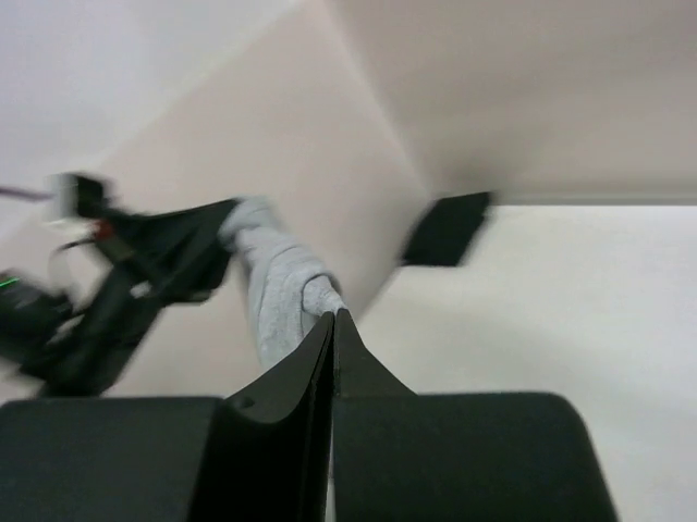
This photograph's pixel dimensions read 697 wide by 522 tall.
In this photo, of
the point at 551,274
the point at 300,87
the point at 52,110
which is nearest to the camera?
the point at 52,110

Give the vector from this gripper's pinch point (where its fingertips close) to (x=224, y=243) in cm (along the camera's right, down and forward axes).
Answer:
(-9.0, -3.6, 17.4)

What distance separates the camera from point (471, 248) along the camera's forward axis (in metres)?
0.90

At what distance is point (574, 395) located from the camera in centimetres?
56.5

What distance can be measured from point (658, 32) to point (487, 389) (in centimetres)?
54.6

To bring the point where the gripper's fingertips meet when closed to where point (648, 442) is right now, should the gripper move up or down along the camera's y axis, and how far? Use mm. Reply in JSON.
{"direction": "down", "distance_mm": 183}

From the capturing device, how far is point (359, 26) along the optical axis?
2.932ft

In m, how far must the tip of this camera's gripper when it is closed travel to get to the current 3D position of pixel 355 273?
0.84

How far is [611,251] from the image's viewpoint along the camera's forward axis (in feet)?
2.27

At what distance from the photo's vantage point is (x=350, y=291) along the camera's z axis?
3.227 feet

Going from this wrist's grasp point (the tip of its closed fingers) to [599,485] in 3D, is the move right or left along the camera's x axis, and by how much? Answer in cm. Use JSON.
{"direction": "right", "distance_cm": 2.3}

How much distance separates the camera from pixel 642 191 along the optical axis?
2.455 ft

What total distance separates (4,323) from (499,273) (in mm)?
726

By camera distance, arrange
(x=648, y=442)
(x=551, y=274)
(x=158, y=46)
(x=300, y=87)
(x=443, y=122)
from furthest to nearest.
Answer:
(x=443, y=122), (x=300, y=87), (x=551, y=274), (x=158, y=46), (x=648, y=442)

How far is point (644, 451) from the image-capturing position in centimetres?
47.8

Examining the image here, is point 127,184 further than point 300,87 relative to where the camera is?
No

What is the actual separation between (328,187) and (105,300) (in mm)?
620

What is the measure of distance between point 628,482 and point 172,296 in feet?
1.68

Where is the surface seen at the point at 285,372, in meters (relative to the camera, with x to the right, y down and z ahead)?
(-0.014, 0.023, 0.092)

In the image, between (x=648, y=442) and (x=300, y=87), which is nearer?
(x=648, y=442)

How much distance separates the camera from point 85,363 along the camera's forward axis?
348mm

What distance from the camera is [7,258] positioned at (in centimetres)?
55.6

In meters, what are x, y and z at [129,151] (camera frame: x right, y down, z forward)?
(-0.348, -0.178, 0.669)

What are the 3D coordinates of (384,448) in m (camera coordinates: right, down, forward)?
(0.003, 0.014, 0.031)

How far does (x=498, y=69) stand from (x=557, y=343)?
486 mm

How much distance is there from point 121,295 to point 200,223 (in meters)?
0.09

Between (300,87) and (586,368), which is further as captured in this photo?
(300,87)
